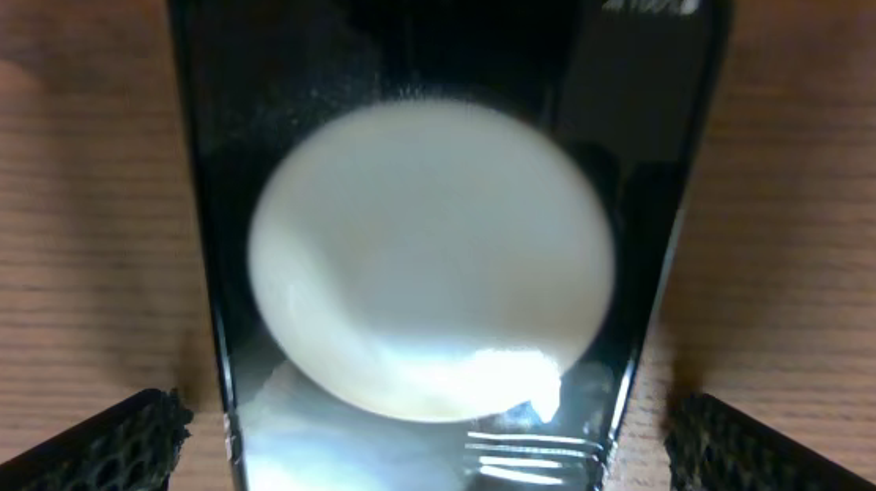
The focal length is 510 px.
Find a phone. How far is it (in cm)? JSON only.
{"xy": [426, 273], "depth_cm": 7.7}
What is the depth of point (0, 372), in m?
0.098
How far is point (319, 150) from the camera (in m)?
0.071
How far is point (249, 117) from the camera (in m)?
0.070
